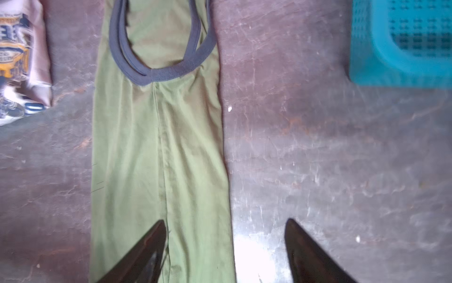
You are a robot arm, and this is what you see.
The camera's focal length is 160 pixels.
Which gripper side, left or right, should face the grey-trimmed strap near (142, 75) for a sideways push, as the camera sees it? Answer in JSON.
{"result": "left"}
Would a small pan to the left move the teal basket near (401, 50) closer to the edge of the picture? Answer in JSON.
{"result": "yes"}
